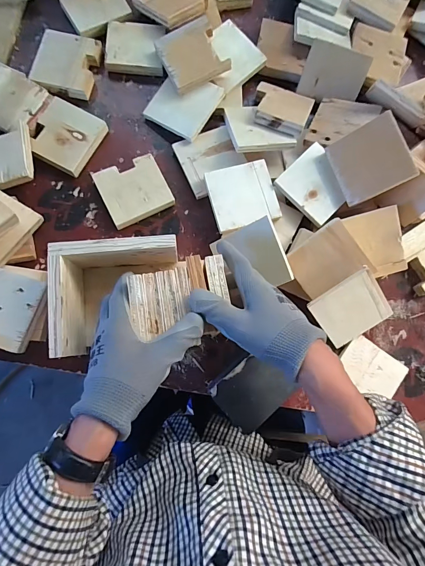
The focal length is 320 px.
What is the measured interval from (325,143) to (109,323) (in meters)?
0.38

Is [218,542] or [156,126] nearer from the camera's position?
[218,542]

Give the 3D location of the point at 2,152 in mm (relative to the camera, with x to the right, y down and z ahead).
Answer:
(-286, -179, 443)

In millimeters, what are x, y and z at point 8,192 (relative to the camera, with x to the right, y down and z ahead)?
(-281, -124, 445)

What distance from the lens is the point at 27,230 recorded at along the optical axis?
0.43 m

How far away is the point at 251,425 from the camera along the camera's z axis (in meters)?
0.40

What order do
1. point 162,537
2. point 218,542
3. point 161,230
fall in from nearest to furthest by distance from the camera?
point 218,542 < point 162,537 < point 161,230

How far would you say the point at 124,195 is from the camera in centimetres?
45.6

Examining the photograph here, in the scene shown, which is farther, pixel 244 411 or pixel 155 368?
pixel 244 411

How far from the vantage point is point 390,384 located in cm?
45.3

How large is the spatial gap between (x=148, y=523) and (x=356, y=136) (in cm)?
50.9

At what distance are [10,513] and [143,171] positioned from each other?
1.328 feet

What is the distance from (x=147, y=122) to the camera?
0.49 metres

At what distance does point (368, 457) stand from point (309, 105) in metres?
0.47

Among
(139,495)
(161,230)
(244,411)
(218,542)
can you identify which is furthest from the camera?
(161,230)

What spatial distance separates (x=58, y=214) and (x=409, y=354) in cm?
54.6

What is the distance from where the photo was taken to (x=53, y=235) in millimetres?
460

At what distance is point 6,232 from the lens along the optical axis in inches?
16.15

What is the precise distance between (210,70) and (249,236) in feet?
0.83

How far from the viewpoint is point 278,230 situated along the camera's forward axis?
464mm

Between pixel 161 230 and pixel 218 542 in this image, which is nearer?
pixel 218 542

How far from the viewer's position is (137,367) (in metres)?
0.31

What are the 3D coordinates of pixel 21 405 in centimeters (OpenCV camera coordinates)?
(-57.4, 36.8, 97.2)
